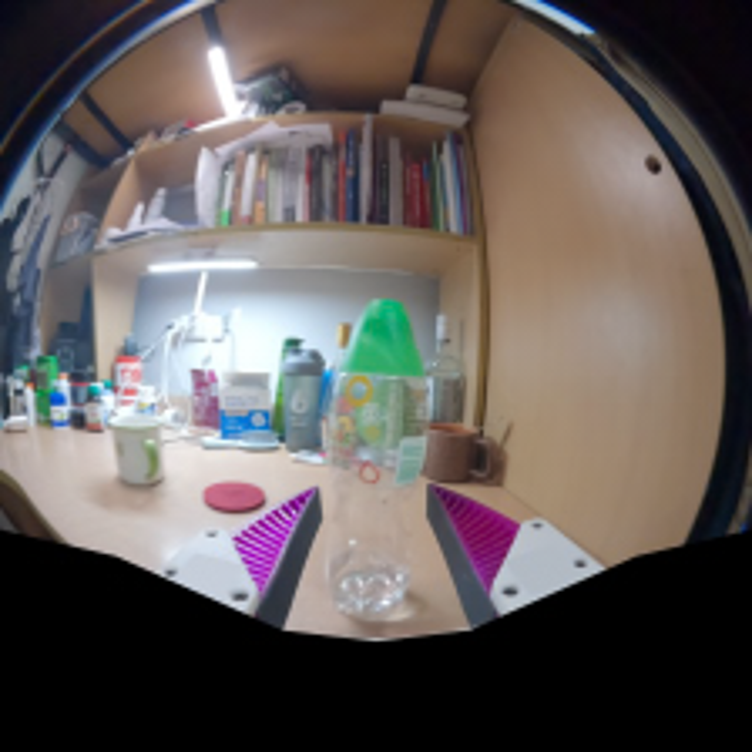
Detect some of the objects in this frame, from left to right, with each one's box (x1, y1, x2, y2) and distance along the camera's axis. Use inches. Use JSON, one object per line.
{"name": "white mug", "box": [111, 416, 164, 483], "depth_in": 11.3}
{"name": "red round coaster", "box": [205, 483, 265, 510], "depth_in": 13.0}
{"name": "green bottle", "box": [272, 336, 302, 440], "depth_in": 26.5}
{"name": "gray shaker bottle", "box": [282, 349, 326, 453], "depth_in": 23.0}
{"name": "book", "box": [282, 148, 306, 222], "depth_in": 21.1}
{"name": "clear plastic bottle", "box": [326, 299, 426, 621], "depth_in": 6.7}
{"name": "brown mug", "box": [423, 423, 500, 483], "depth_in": 18.4}
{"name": "clear glass bottle", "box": [426, 316, 467, 423], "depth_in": 24.2}

